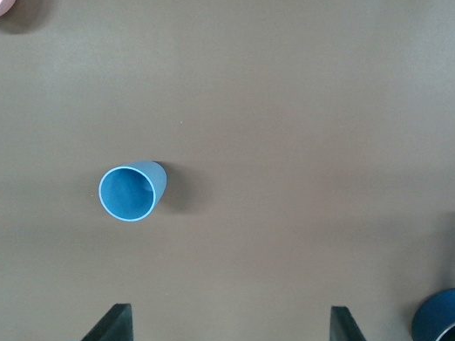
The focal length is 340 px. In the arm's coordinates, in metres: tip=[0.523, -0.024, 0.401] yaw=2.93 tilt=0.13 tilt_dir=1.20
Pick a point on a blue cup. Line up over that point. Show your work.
Blue cup: at (131, 187)
Where the gripper would land: (252, 168)
Gap right in the image ≈ -0.193 m
Gap up in the image ≈ -0.024 m
Image right, in the arm's axes = (cos(yaw), sin(yaw)) = (cos(2.93), sin(2.93)) = (-0.978, 0.210)
Image up, in the arm's axes = (-sin(yaw), cos(yaw)) = (-0.210, -0.978)
Move = gap right × image right + gap up × image up = -0.193 × (-0.978, 0.210) + (-0.024) × (-0.210, -0.978) = (0.194, -0.017) m
Goal = tip + move = (0.523, -0.024) + (0.194, -0.017) = (0.717, -0.041) m
Length of the move = √(0.194² + (-0.017)²) = 0.195 m
Lined up before the move (within 0.02 m)? 0.195 ≥ 0.02, so no
